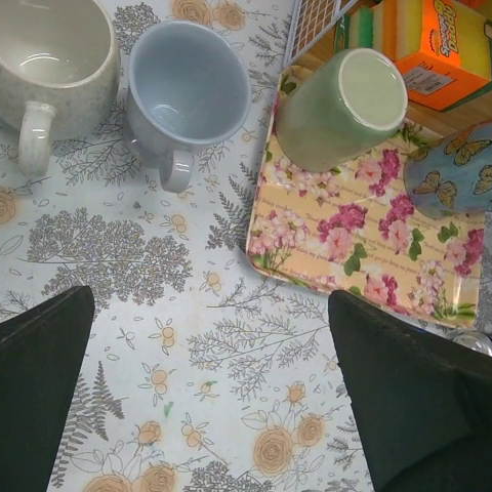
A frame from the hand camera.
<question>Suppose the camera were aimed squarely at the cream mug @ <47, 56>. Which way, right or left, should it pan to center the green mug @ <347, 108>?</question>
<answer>right</answer>
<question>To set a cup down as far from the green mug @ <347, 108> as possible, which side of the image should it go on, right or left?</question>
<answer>left</answer>
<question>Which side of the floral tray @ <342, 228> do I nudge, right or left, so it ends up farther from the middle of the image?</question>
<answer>left</answer>
